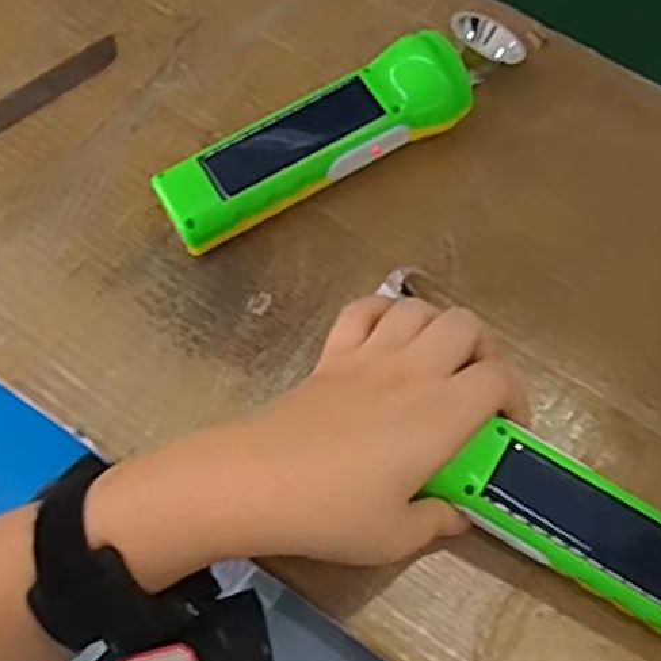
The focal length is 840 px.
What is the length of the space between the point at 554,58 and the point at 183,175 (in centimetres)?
22.3

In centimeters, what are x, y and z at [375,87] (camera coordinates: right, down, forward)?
(2.3, -12.3, 41.6)

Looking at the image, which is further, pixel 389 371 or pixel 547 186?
pixel 547 186

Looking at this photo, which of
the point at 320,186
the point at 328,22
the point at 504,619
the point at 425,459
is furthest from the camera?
the point at 328,22

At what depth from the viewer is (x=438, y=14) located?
0.485 metres

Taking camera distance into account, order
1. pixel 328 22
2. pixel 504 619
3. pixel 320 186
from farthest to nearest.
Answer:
1. pixel 328 22
2. pixel 320 186
3. pixel 504 619

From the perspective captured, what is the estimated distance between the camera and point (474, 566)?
0.368 m

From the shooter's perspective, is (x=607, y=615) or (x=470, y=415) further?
(x=607, y=615)

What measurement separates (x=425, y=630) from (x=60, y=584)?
0.151 m

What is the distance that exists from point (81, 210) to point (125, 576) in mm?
209

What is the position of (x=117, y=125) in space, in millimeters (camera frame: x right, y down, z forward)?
(-115, -111, 455)

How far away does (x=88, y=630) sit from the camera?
308 mm

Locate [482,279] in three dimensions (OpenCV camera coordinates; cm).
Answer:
(7.8, -2.6, 42.4)

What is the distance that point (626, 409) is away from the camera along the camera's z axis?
1.299ft

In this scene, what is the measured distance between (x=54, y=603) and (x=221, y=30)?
0.323 meters

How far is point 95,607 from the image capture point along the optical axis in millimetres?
299

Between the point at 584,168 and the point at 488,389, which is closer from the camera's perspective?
the point at 488,389

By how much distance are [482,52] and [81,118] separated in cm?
22.1

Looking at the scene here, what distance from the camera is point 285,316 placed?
0.415 m

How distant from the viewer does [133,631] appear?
0.318m

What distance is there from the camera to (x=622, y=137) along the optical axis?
45.2 centimetres

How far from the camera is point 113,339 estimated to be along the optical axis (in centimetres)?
40.8

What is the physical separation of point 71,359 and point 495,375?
0.199 meters
